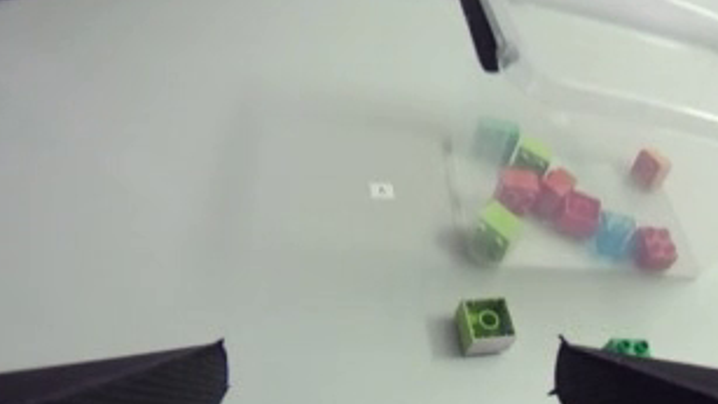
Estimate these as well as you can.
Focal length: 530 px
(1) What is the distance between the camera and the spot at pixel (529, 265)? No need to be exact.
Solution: Roughly 39 cm.
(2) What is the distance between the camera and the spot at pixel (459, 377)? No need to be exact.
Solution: Roughly 32 cm.
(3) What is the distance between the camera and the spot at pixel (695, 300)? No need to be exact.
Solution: Roughly 38 cm.
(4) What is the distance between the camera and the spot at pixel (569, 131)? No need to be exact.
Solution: Roughly 27 cm.
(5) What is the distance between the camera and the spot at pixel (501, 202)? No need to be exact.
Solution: Roughly 33 cm.
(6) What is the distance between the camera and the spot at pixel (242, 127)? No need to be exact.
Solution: Roughly 45 cm.
